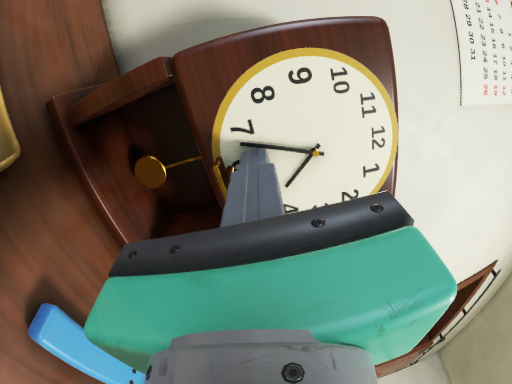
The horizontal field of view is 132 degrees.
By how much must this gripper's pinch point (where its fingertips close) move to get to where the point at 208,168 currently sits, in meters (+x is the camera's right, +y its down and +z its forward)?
(-0.042, 0.004, 0.008)

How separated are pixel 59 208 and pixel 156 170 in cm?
12.3

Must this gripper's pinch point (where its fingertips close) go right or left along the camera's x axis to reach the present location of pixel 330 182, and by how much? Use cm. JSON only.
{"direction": "right", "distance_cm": 6.8}

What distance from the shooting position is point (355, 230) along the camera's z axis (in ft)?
0.199

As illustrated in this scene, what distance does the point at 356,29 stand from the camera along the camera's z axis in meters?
0.128

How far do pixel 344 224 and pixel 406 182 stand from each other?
449mm

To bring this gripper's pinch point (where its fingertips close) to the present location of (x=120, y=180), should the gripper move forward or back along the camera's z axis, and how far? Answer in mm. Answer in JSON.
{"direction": "forward", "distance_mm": 52}

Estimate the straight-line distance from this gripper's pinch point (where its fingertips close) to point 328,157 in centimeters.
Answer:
6.3

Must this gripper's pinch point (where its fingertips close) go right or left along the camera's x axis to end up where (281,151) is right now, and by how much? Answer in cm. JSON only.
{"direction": "right", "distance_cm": 2.1}

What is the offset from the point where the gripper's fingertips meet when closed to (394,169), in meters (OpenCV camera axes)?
(0.138, 0.002, 0.008)

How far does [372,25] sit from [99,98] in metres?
0.239

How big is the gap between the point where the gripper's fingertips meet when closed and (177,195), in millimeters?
178

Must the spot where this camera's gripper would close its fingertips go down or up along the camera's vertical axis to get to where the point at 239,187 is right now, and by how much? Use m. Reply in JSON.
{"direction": "down", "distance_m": 0.022}

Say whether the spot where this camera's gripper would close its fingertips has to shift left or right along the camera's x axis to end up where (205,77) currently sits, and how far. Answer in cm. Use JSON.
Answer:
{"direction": "left", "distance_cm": 3.9}

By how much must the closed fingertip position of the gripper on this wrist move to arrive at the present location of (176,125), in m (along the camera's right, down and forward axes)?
(-0.102, -0.060, 0.078)

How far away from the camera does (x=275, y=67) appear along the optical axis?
14.7 cm

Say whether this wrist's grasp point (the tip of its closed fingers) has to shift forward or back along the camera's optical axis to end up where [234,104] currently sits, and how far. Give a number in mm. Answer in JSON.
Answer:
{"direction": "back", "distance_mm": 22}

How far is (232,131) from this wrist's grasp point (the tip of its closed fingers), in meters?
0.033

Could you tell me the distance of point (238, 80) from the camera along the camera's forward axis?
5.99 inches

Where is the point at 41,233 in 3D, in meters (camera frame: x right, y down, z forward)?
(-0.187, 0.036, 0.127)
